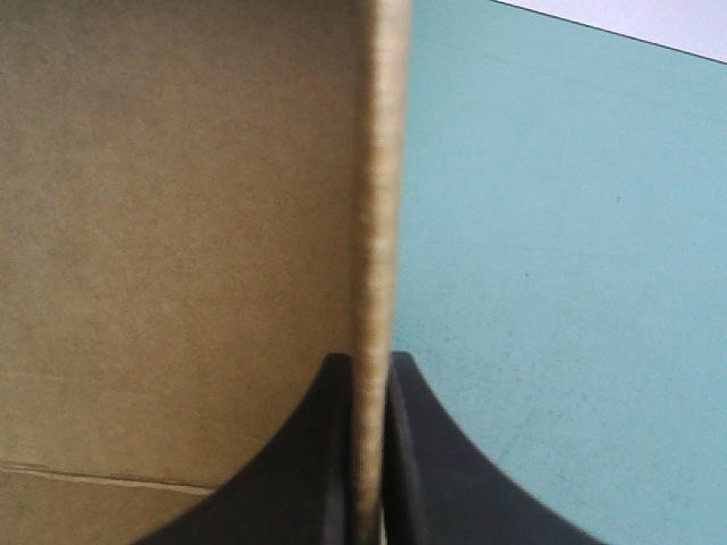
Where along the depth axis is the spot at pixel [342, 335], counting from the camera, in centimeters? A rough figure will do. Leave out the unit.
18
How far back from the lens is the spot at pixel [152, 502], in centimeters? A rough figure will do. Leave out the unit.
20
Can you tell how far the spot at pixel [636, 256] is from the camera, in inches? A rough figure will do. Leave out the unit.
15
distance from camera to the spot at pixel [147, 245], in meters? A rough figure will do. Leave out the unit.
0.18
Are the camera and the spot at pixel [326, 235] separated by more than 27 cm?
No
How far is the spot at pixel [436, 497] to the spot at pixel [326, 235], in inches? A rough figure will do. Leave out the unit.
4
